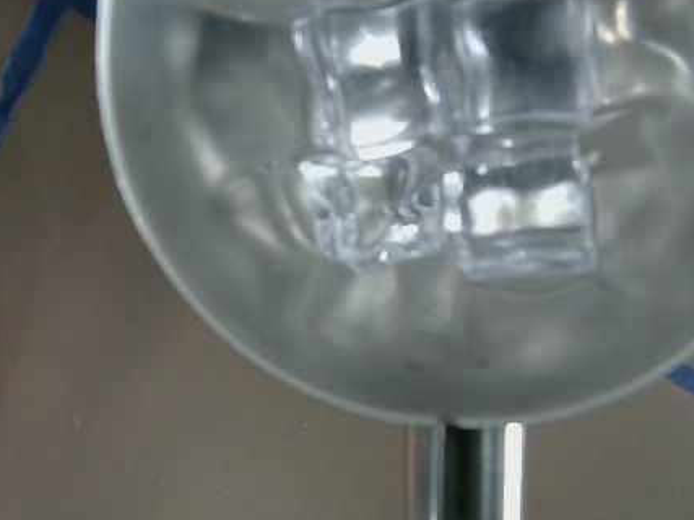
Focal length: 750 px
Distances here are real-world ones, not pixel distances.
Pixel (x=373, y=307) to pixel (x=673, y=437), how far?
It's about 248 mm.
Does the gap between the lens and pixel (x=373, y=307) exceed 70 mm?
Yes
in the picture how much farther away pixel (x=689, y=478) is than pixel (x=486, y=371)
I'd say 210 mm.
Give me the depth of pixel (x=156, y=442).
I'd say 326 mm.
